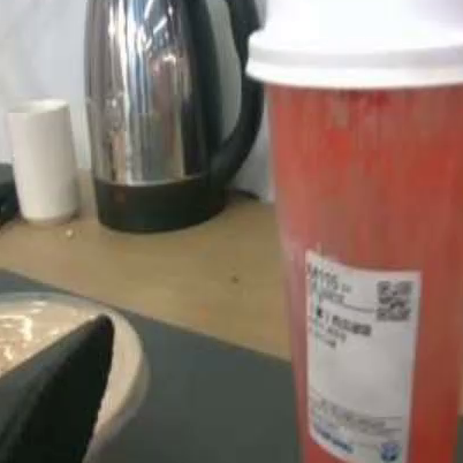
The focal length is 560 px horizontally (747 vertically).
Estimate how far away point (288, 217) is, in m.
0.19
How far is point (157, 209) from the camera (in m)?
0.61
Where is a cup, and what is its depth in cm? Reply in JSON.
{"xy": [39, 127], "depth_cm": 61.1}
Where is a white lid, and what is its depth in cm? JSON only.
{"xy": [435, 29], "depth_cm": 15.5}
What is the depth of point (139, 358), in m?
0.27
